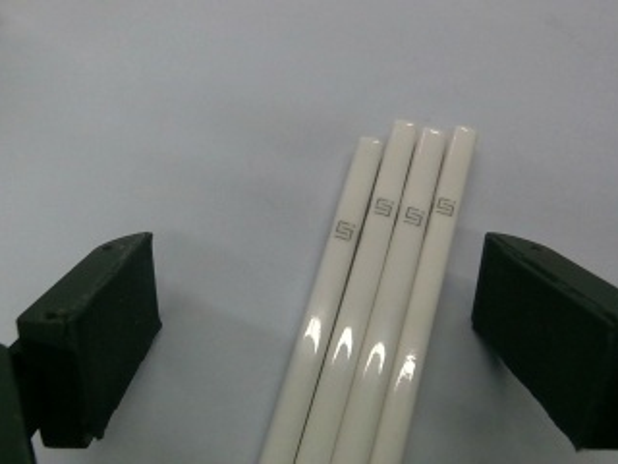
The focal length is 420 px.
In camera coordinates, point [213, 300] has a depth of 4 in.
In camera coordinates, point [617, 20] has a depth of 6 in.
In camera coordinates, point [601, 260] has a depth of 5 in.
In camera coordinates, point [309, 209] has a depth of 5 in.
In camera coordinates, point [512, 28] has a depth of 6 in.
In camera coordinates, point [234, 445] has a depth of 3 in.
